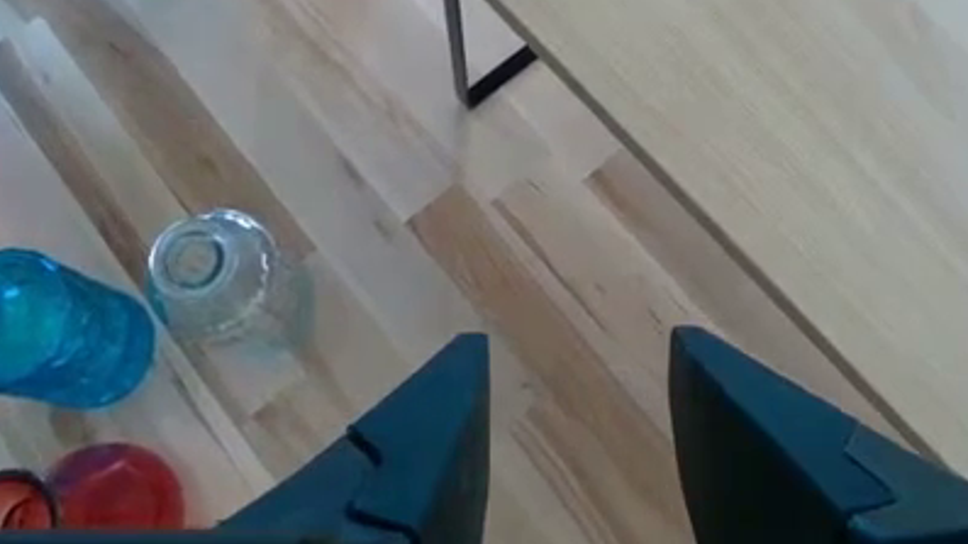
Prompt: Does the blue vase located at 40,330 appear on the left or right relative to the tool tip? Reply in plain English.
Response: Measured against the claw, the blue vase located at 40,330 lies left.

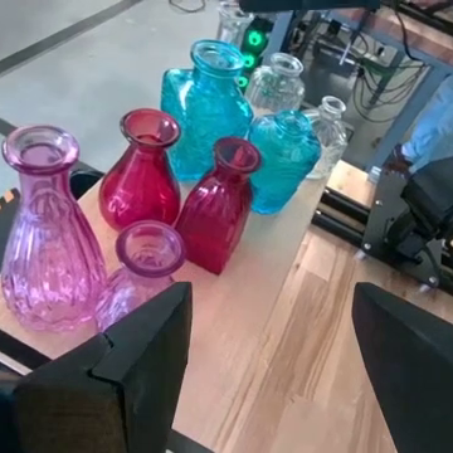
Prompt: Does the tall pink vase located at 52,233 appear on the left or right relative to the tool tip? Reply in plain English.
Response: Measured against the claw, the tall pink vase located at 52,233 lies left.

